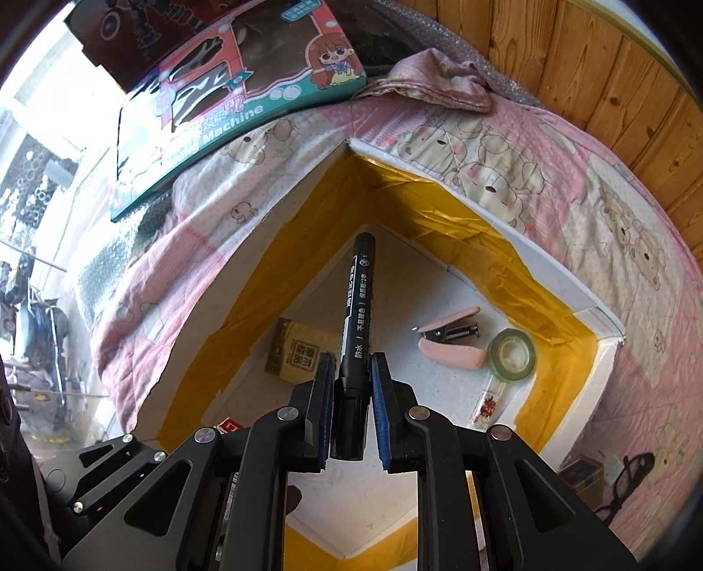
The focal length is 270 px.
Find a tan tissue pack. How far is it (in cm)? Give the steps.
Position in the image: (299, 356)
Edge pixels: (292, 383), (309, 326)
Span in the image = √((309 - 292)² + (383 - 326)²) = 59 px
Real span ≈ 5.4 cm
Distance = focal length × real span / span in the image = 270 × 5.4 / 59 = 24.7 cm
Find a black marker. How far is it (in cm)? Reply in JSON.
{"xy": [358, 308], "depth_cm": 12.8}
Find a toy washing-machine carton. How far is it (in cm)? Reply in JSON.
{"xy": [246, 101], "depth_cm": 28.2}
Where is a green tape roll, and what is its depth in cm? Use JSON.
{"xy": [512, 356], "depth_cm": 20.4}
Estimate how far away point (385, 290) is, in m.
0.254
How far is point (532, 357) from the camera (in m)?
0.198
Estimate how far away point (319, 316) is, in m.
0.262
